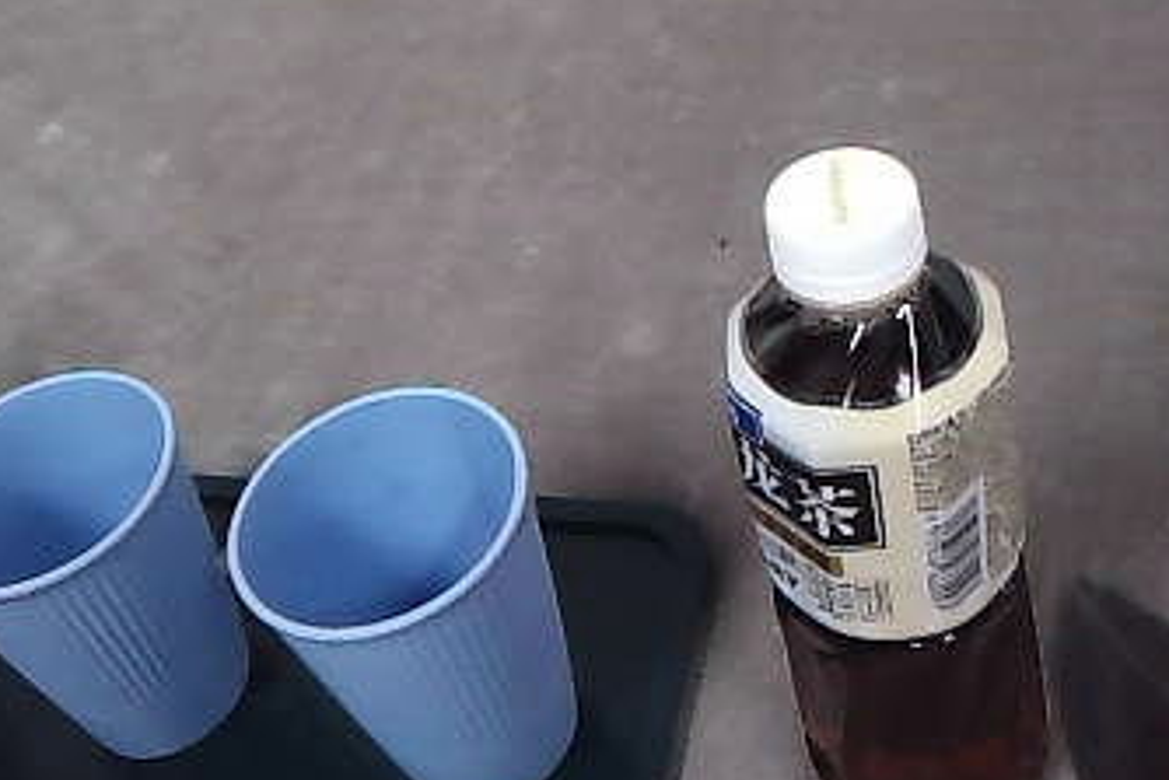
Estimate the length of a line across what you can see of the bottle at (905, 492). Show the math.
Real size: about 5.7 cm
Endpoints: (751, 509), (1016, 481)
Size in the image = sqrt((1016 - 751)^2 + (509 - 481)^2) = 266 px
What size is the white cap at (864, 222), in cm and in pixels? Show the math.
Real size: about 3.0 cm
Endpoints: (767, 239), (922, 213)
Size in the image = sqrt((922 - 767)^2 + (239 - 213)^2) = 157 px
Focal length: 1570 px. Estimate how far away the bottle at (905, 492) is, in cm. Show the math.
Depth = focal length * real size / size in the image = 1570 * 5.7 / 266 = 33.6 cm
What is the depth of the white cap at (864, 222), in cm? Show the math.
Depth = focal length * real size / size in the image = 1570 * 3.0 / 157 = 30.0 cm
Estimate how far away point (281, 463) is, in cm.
44.2
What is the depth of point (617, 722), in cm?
46.9
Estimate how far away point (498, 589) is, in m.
0.40
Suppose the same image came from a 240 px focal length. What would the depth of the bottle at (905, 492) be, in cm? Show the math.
Depth = focal length * real size / size in the image = 240 * 5.7 / 266 = 5.1 cm
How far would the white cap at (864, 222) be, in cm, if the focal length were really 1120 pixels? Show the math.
Depth = focal length * real size / size in the image = 1120 * 3.0 / 157 = 21.4 cm
